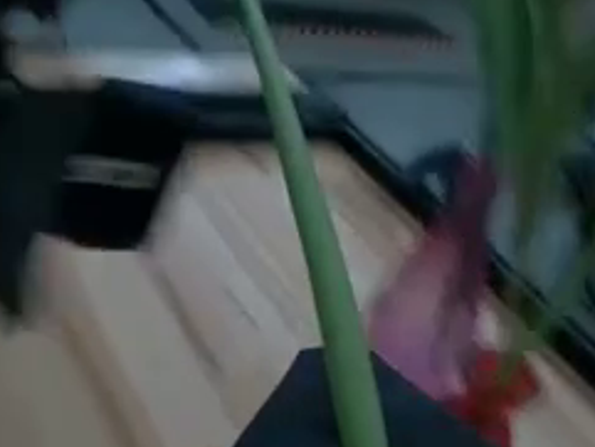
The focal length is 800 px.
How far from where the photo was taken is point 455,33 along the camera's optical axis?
4.198 m

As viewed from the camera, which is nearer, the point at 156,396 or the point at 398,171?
the point at 156,396

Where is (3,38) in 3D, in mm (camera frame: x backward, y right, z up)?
(-257, -95, 60)

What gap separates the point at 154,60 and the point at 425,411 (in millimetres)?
717

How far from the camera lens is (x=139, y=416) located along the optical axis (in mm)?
402

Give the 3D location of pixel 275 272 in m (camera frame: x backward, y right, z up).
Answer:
(-0.542, -0.016, -0.033)

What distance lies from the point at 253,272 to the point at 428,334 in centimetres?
12.9

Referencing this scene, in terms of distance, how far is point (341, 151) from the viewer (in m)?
0.727

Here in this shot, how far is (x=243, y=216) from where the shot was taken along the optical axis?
23.37 inches

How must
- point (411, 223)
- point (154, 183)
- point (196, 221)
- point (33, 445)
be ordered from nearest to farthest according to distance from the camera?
1. point (154, 183)
2. point (33, 445)
3. point (196, 221)
4. point (411, 223)

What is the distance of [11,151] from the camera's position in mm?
235

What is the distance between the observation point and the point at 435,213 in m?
0.653

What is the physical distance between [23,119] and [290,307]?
29.5 centimetres

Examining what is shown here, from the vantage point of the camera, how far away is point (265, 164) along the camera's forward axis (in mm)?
673

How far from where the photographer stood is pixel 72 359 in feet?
1.389

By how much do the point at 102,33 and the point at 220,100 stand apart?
8.116ft

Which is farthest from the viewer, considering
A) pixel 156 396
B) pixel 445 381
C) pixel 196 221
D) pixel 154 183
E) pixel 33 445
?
pixel 196 221

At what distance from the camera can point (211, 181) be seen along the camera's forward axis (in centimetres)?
62.4

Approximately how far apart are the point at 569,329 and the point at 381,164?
22.3 centimetres

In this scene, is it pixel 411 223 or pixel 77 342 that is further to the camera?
pixel 411 223

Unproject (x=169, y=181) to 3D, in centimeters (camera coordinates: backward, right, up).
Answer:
(-29.2, -4.7, 1.5)

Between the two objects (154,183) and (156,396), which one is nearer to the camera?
(154,183)

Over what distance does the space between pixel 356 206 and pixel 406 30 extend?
3573 mm
